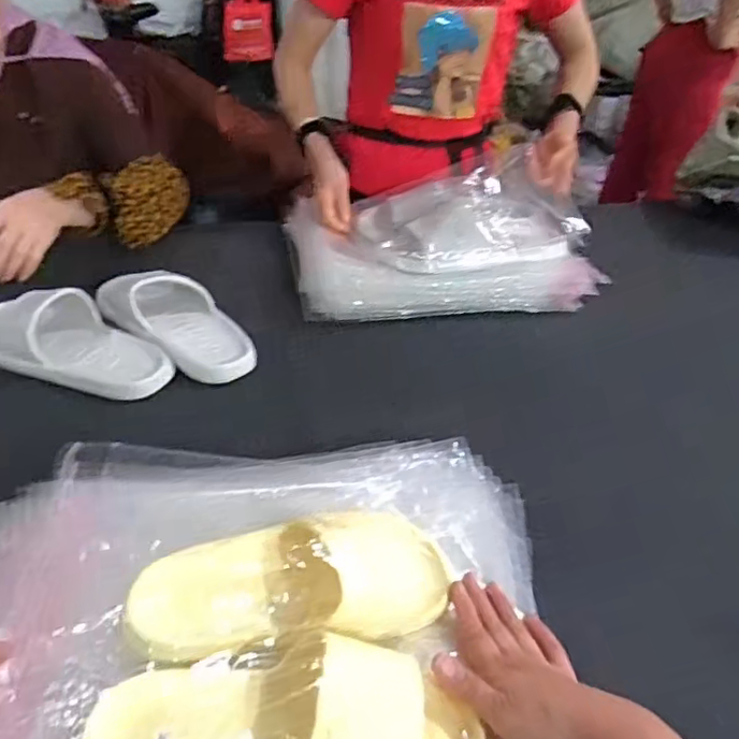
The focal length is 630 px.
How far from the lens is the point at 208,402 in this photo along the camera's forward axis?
732 millimetres

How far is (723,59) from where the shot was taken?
198.1 centimetres

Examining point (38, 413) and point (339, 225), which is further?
point (339, 225)

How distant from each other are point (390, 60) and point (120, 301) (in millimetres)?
544

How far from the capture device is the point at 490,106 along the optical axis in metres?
1.068

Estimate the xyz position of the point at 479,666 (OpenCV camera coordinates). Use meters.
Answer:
(0.082, 0.222, 0.471)

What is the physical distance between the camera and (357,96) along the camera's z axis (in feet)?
3.442

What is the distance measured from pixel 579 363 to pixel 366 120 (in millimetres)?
525

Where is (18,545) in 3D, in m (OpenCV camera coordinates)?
(-0.266, 0.133, 0.479)

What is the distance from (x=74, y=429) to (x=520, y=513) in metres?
0.472

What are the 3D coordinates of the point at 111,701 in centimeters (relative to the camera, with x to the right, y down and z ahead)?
(-16.3, 21.0, 39.8)

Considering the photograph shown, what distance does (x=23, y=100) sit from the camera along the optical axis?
1.024 m

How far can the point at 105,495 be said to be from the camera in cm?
53.1

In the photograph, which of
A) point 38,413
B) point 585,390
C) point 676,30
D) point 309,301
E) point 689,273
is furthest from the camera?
point 676,30

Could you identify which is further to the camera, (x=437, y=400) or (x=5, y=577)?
(x=437, y=400)

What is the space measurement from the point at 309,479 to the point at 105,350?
327 millimetres

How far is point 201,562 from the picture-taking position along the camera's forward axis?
48.2cm

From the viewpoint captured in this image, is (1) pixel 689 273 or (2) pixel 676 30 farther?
(2) pixel 676 30

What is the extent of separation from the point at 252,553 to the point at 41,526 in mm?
168

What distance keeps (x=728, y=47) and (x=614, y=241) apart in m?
1.015

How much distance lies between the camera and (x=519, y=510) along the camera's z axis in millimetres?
562

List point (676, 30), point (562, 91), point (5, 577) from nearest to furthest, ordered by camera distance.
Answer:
1. point (5, 577)
2. point (562, 91)
3. point (676, 30)

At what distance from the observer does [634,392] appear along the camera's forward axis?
4.675 feet
